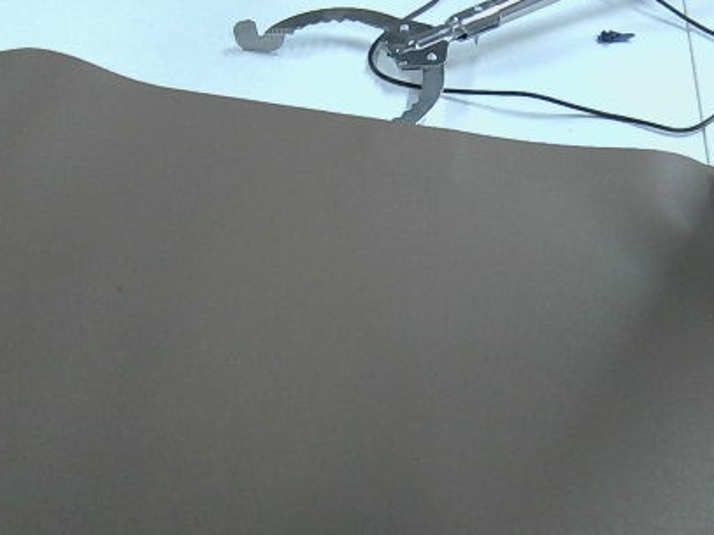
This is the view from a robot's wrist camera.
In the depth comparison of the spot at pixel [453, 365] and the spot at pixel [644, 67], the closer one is the spot at pixel [453, 365].
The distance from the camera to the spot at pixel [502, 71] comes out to 22.7 inches.
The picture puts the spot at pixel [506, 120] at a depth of 21.4 inches.
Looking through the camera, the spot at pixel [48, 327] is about 12.0 inches away.
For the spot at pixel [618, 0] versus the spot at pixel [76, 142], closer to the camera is the spot at pixel [76, 142].
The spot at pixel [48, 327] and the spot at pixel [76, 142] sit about 3.8 inches from each other.
